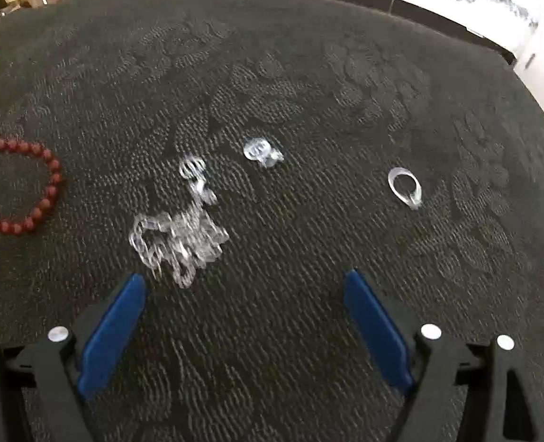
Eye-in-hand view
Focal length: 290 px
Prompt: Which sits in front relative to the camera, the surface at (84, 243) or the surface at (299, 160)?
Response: the surface at (84, 243)

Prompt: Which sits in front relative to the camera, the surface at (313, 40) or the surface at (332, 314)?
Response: the surface at (332, 314)

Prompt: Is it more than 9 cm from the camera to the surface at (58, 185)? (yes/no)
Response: yes

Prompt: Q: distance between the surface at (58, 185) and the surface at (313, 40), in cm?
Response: about 20.5 cm

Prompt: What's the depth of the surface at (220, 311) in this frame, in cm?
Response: about 11.4 cm

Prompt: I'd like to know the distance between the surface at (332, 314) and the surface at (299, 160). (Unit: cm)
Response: about 7.7 cm

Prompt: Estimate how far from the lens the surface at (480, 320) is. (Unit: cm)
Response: about 11.9 cm

